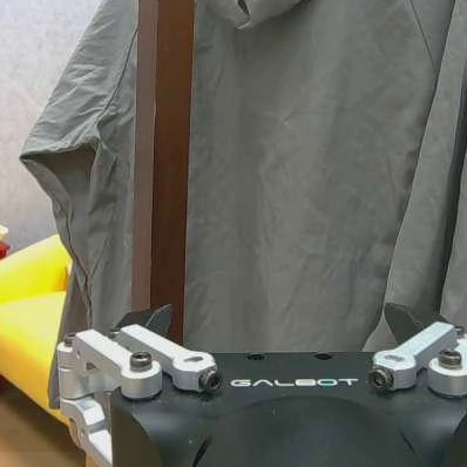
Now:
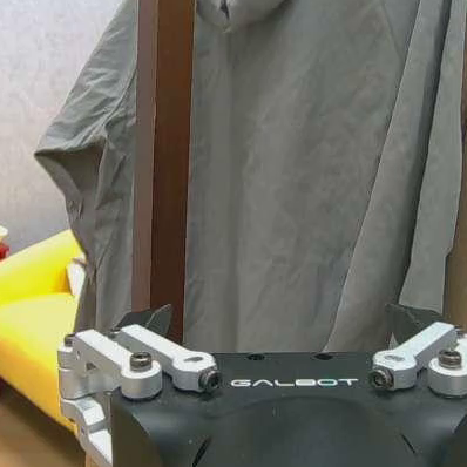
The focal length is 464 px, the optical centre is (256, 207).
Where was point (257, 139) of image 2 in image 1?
[282, 135]
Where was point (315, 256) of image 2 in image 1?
[341, 249]
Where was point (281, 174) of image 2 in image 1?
[307, 169]
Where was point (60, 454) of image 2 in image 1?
[63, 453]
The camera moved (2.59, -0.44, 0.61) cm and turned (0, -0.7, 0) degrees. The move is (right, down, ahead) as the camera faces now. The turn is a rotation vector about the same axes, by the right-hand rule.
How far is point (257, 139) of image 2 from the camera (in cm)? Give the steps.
Match in image 1: (282, 135)
Lens distortion: small
With the camera's turn undone = (282, 135) rotated by (0, 0.7, 0) degrees = (288, 135)
Parallax in x = 288 − 257 = 31 px
Pixels from centre = 288 − 256 = 32 px
Depth = (focal length × move right − pixels from centre × move ahead) / parallax = (464 × 2.59 − 32 × 0.61) / 31 = (1201.76 − 19.52) / 31 = 1182.24 / 31 = 38.1 cm
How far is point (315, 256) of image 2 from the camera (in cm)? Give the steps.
Match in image 1: (341, 249)
Lens distortion: small
With the camera's turn undone = (341, 249) rotated by (0, 0.7, 0) degrees = (347, 249)
Parallax in x = 347 − 315 = 32 px
Pixels from centre = 347 − 256 = 91 px
Depth = (focal length × move right − pixels from centre × move ahead) / parallax = (464 × 2.59 − 91 × 0.61) / 32 = (1201.76 − 55.51) / 32 = 1146.25 / 32 = 35.8 cm
